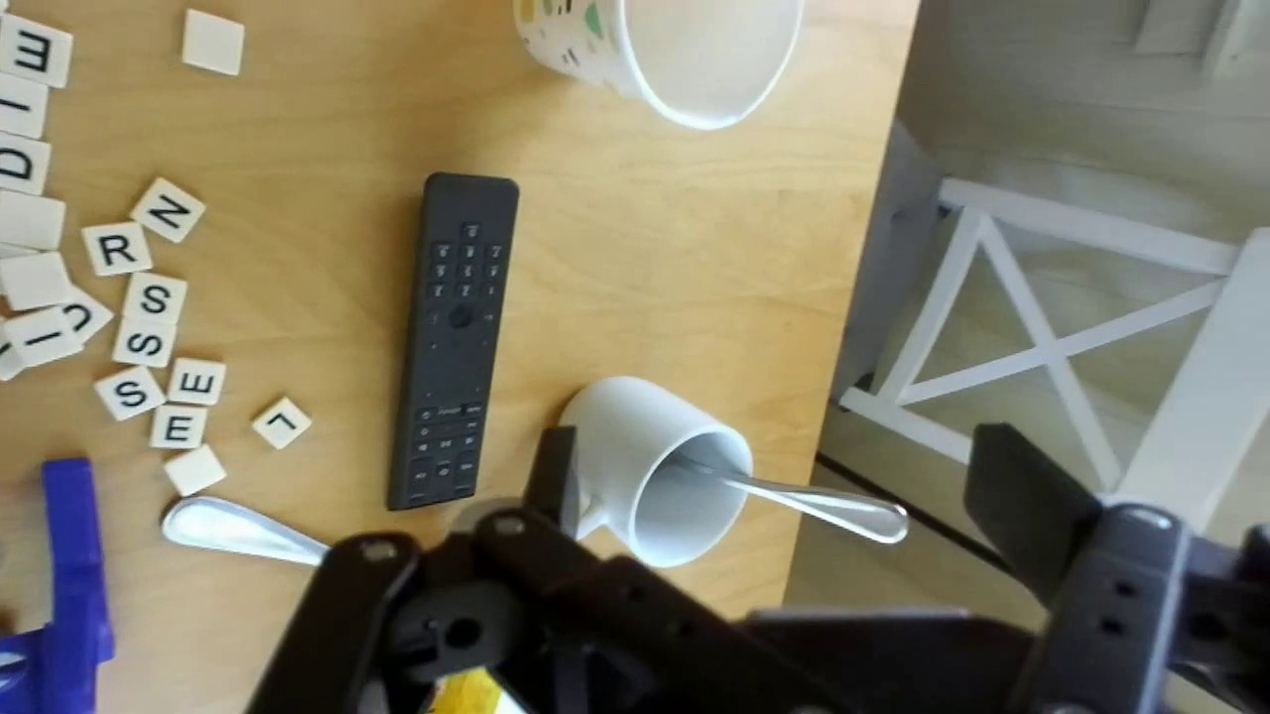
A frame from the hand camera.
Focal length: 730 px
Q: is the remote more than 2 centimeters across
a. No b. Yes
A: b
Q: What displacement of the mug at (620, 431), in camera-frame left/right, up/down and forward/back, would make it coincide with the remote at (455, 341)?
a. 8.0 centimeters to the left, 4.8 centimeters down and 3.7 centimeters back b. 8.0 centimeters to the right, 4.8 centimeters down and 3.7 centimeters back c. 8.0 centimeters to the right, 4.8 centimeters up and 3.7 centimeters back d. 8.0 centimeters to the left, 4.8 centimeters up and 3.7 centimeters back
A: d
